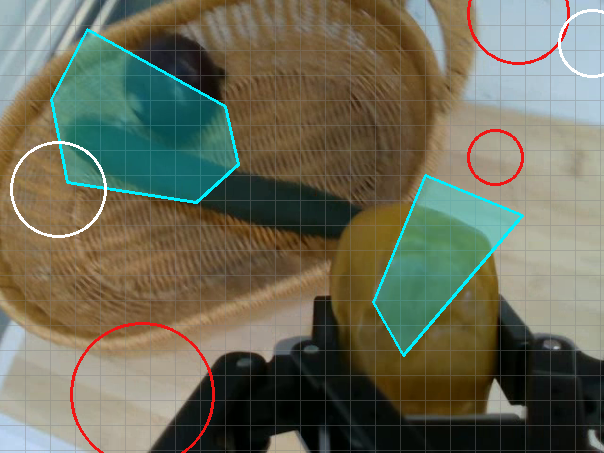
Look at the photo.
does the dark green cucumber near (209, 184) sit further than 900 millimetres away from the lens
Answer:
no
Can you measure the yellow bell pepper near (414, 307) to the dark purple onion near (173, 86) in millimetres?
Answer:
330 millimetres
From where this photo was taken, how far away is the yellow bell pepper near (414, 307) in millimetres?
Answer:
149 millimetres
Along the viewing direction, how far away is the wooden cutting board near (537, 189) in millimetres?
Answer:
418 millimetres
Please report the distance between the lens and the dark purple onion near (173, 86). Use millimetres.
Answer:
427 millimetres
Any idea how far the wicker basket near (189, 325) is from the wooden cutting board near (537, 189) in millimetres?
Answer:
265 millimetres
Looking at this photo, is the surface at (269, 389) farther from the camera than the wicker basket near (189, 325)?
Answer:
no
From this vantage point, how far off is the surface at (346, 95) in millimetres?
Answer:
470 millimetres
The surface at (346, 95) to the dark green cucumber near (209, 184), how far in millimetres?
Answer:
142 millimetres
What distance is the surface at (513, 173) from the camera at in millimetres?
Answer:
426 millimetres
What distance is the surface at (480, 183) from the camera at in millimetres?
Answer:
429 millimetres
